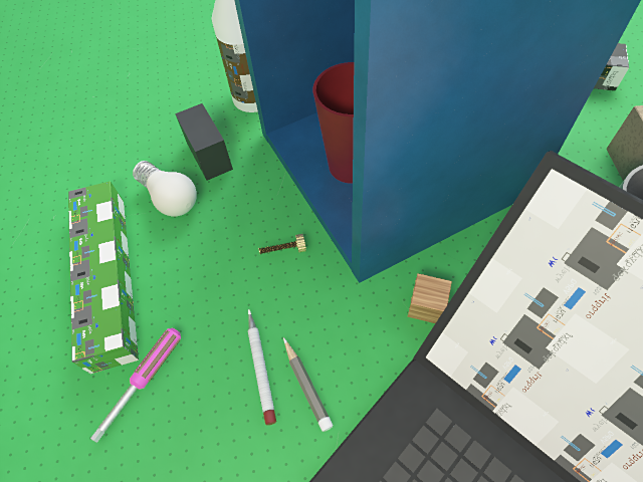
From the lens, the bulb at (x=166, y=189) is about 51.9 centimetres away.
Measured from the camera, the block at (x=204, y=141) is 54.6 centimetres away.
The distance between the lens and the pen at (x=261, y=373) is 44.9 centimetres.
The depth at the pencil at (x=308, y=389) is 44.0 centimetres.
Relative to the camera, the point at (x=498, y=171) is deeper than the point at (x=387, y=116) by 14.4 centimetres.
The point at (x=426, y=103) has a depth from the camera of 32.6 centimetres.
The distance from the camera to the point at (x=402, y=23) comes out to 26.1 centimetres.
